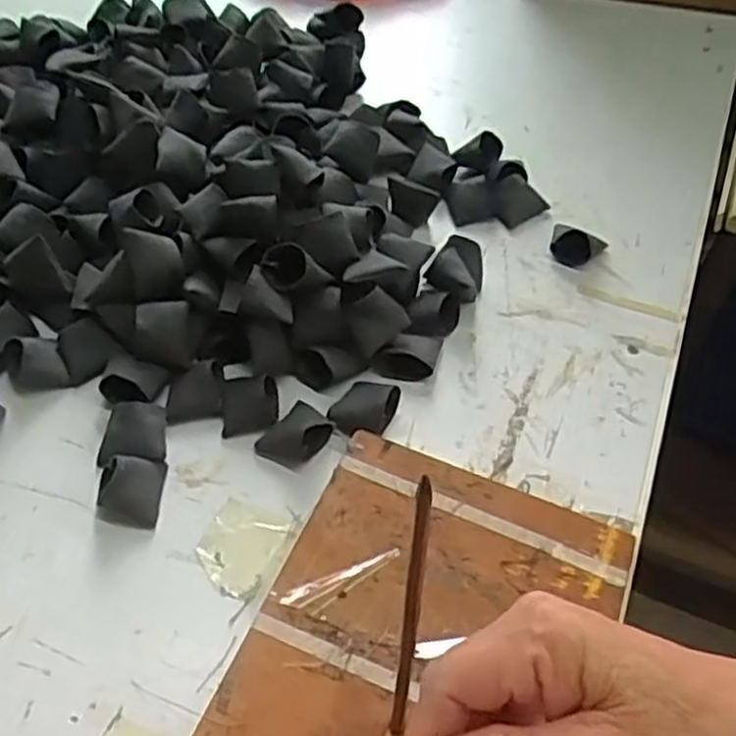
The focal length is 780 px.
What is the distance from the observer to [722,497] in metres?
1.123

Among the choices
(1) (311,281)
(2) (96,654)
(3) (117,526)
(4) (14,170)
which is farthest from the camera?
(4) (14,170)

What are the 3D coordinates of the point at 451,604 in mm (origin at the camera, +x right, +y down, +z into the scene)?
(46, 130, 426)

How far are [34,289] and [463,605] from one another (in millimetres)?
359

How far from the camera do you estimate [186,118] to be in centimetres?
61.6

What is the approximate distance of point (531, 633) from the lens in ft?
0.779

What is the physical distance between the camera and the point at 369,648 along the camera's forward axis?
1.334 feet

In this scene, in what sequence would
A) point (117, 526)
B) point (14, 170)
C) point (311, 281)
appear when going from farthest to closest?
point (14, 170)
point (311, 281)
point (117, 526)

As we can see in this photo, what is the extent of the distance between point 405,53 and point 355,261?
0.347 metres

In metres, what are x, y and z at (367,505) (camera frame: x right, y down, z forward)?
(0.000, 0.081, 0.460)

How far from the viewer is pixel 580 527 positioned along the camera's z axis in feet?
1.502

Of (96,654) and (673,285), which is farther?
(673,285)

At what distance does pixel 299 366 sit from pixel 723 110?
1.880 ft

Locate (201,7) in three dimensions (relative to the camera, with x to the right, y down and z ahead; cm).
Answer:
(-16.3, -35.3, 76.2)

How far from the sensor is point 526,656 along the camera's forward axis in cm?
23.5

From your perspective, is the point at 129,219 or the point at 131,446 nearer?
the point at 131,446

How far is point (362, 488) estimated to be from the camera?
467mm

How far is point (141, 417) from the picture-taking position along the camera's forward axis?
0.482 m

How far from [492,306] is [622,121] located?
1.193 feet

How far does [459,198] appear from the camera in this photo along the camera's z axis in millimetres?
644

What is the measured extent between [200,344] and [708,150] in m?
0.605

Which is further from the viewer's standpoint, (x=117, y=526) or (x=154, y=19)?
(x=154, y=19)

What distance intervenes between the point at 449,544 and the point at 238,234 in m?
0.249
